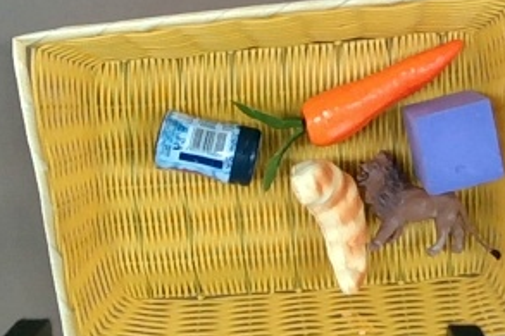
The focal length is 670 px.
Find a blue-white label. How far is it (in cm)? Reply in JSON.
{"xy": [199, 145], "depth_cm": 51.7}
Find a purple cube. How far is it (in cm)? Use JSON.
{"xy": [452, 128], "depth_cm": 49.3}
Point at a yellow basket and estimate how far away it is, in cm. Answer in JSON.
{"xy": [187, 274], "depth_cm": 58.1}
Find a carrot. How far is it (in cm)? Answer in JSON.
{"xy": [343, 109], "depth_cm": 51.9}
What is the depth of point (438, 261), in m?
0.57
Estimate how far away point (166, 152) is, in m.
0.52
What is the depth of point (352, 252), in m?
0.53
